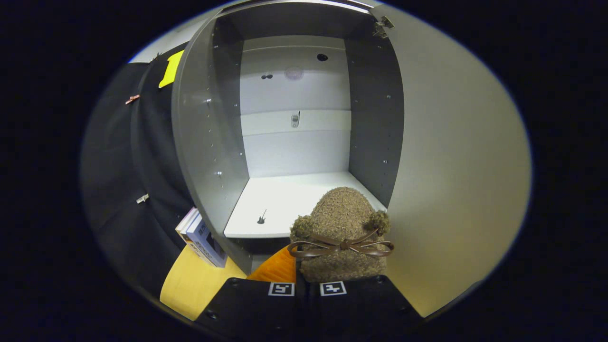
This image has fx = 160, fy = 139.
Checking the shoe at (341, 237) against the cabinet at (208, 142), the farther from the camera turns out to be the cabinet.
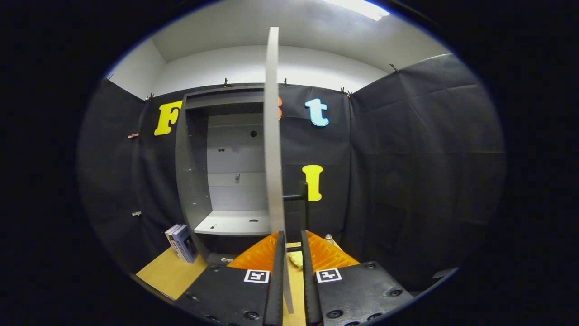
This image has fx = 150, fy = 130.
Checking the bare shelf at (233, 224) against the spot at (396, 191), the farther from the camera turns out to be the spot at (396, 191).
